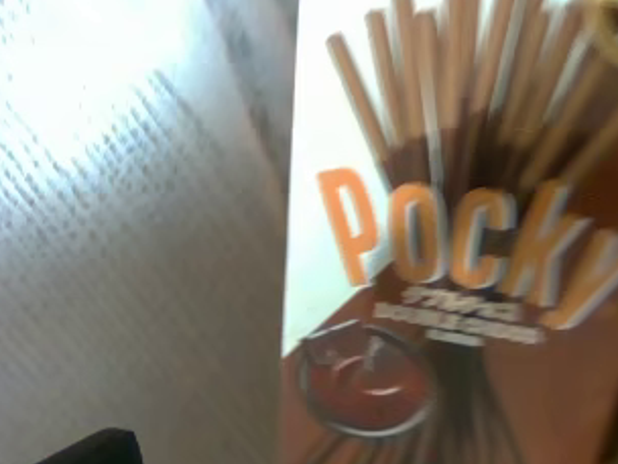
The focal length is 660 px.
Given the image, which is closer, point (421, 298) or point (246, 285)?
point (421, 298)

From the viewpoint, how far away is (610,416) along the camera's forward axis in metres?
0.140

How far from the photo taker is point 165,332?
18.7 cm

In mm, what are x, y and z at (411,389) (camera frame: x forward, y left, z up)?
(148, -23, -36)

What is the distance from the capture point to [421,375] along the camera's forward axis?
5.73 inches

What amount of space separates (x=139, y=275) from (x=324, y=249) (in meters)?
0.063

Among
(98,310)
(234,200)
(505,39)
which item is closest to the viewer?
(505,39)

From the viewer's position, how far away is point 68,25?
15.6 cm

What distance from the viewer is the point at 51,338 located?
0.196 m

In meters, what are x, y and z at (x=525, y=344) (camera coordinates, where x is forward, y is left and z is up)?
(0.136, -0.046, -0.024)

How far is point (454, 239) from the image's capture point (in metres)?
0.129

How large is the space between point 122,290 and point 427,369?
85mm

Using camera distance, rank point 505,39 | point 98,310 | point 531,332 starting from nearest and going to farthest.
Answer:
point 505,39
point 531,332
point 98,310

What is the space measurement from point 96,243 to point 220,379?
49mm

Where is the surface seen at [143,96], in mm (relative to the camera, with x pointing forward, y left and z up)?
(159, 36, 30)

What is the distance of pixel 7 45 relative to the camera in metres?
0.161

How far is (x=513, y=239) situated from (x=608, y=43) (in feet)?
0.133

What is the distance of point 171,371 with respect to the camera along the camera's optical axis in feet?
0.632

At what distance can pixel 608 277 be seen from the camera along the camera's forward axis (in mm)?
125

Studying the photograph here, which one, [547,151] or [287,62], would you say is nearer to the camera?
[547,151]

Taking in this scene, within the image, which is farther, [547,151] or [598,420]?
[598,420]

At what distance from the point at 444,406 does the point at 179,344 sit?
0.076 meters
